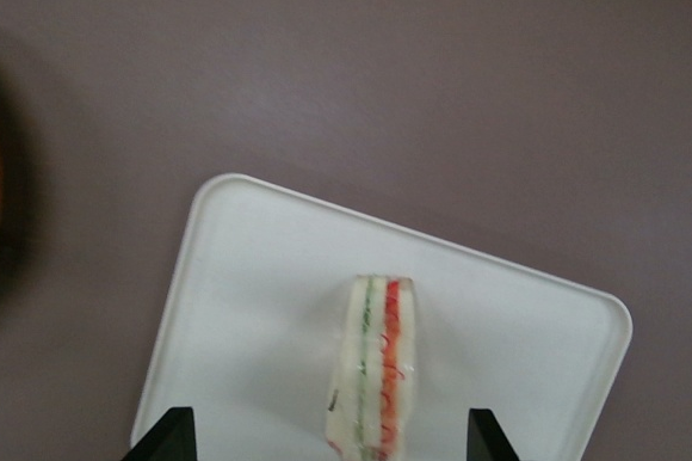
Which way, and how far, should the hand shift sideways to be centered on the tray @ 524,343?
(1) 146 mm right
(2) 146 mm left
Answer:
1
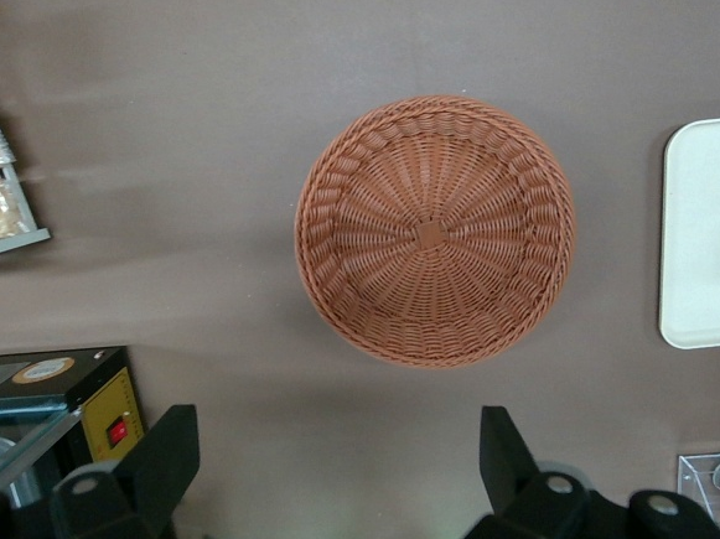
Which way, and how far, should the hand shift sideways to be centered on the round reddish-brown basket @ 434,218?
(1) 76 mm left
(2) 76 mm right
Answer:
2
